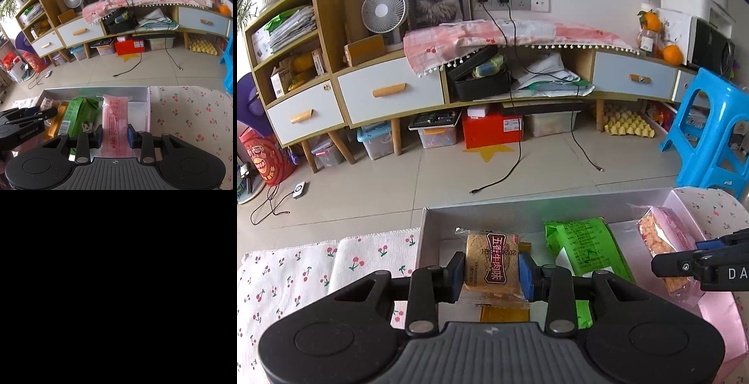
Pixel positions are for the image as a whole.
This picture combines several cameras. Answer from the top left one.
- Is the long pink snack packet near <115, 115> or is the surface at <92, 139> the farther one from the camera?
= long pink snack packet near <115, 115>
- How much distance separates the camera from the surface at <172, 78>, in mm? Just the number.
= 630
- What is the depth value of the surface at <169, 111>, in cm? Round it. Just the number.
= 19
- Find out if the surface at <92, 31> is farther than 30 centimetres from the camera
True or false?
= true
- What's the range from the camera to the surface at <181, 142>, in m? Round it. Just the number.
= 0.07
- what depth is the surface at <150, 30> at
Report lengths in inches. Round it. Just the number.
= 25
